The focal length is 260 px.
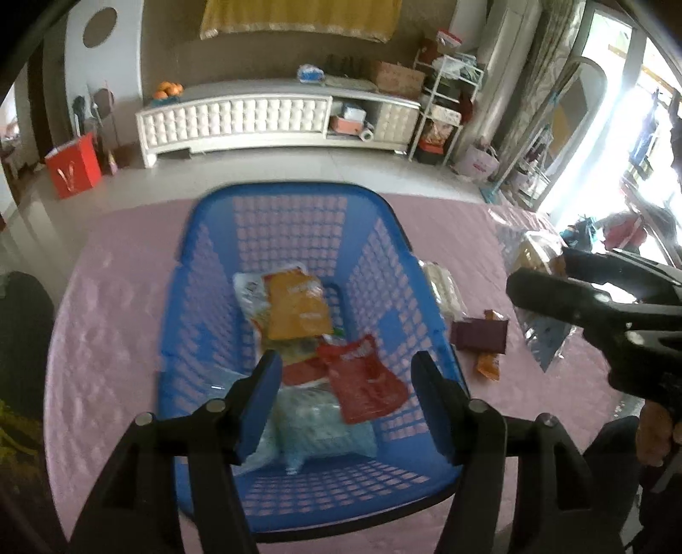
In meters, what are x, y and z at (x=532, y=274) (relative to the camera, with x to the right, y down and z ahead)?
(0.085, -0.005, 0.097)

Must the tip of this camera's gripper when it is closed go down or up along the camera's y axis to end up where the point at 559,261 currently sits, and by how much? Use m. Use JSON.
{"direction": "up", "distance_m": 0.049}

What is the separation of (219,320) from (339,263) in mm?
153

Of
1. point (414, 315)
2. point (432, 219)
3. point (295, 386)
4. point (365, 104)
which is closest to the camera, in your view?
point (414, 315)

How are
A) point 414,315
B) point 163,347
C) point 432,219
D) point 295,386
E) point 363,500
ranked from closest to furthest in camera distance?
point 363,500 → point 163,347 → point 414,315 → point 295,386 → point 432,219

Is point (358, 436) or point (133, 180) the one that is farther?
point (133, 180)

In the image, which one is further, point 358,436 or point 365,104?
point 365,104

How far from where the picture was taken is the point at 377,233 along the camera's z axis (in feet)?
0.796

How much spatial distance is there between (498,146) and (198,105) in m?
2.109

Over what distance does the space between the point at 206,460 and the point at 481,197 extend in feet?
6.379

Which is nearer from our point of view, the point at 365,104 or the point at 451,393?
the point at 451,393

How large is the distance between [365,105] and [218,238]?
5.213 ft

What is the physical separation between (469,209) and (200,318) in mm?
564

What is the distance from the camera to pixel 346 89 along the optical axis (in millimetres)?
1195

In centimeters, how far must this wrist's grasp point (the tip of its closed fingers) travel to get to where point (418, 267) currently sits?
10.3

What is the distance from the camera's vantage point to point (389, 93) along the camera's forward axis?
1285 mm

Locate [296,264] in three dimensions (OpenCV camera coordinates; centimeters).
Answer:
(-5.7, -2.5, 30.3)

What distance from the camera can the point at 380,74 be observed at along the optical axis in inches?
46.10

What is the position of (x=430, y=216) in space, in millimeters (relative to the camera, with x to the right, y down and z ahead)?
(165, -133, 472)

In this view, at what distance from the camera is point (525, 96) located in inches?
46.49

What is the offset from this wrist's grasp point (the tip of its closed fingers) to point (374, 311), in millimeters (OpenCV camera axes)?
(28, -10, 120)

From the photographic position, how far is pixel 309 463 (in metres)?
0.194

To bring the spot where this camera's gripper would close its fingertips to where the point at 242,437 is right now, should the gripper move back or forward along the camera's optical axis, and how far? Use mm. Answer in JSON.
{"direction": "back", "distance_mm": 65}

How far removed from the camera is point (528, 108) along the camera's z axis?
1.220 m

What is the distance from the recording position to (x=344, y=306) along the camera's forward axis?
12.39 inches

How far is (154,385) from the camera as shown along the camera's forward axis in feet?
0.685

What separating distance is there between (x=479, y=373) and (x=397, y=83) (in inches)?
65.42
